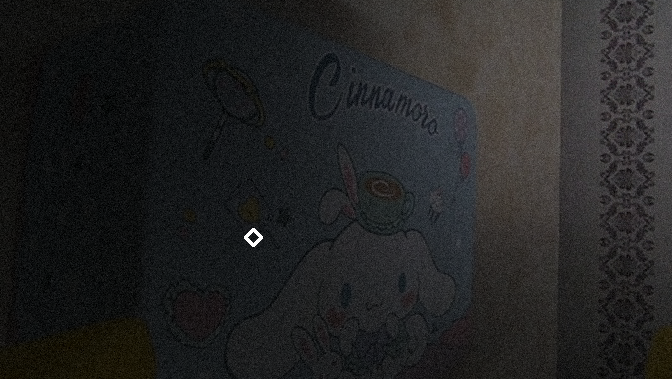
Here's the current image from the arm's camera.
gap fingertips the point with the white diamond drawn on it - 2.3 inches.
